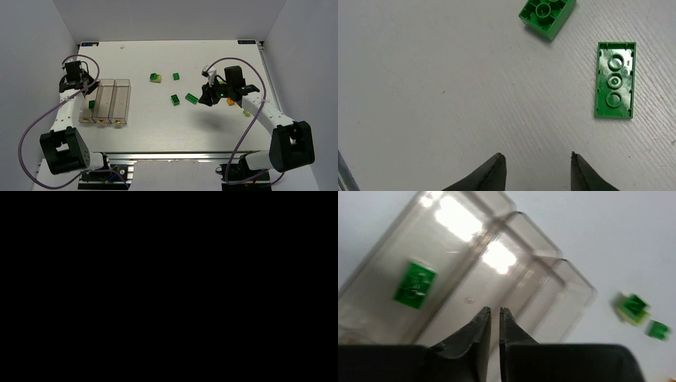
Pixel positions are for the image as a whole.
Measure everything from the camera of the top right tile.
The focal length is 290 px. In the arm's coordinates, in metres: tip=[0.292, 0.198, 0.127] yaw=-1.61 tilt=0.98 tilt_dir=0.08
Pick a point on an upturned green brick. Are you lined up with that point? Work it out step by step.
Upturned green brick: at (615, 80)
Where the gripper would land if lowered straight down: (565, 156)
Offset right in the picture: about 0.044 m
Offset up in the picture: about 0.066 m
Picture right, in the arm's axes = (cos(yaw), sin(yaw)) = (cos(-1.61), sin(-1.61)) = (-0.039, -0.999)
Picture up, in the arm's axes = (-sin(yaw), cos(yaw)) = (0.999, -0.039)
Move = offset right * picture right + offset up * picture up = 0.044 * (-0.039, -0.999) + 0.066 * (0.999, -0.039) = (0.064, -0.047) m
Target = tip + move = (0.292, 0.198) + (0.064, -0.047) = (0.356, 0.151) m
Distance to move = sqrt(0.064^2 + (-0.047)^2) = 0.079 m
Lined up (within 0.02 m)? 0.079 >= 0.02, so no
